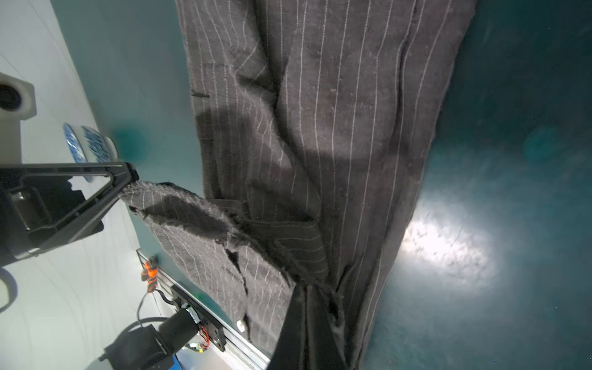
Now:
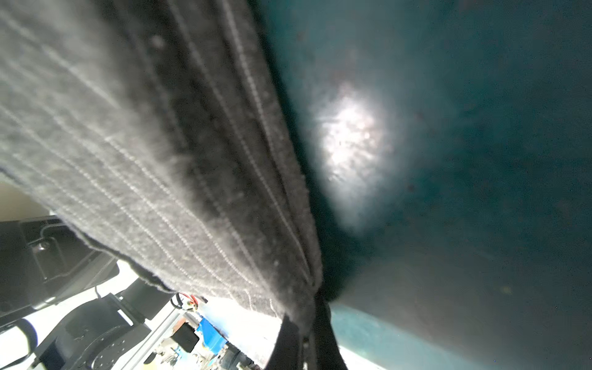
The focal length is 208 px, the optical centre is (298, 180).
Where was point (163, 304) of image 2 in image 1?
[184, 343]
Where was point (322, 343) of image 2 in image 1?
on the gripper
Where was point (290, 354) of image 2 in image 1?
on the gripper
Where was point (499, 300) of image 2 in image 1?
out of view
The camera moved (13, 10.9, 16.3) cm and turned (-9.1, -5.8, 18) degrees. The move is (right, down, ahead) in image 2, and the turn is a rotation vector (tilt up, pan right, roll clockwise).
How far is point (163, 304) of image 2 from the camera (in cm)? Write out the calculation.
In image 1: (184, 343)
Lens distortion: small, but non-square pixels can throw off triangulation
Estimated depth ≈ 34.6 cm
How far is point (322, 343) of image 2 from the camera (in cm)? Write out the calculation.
In image 1: it moves with the camera, so can't triangulate
Estimated depth ≈ 6.2 cm
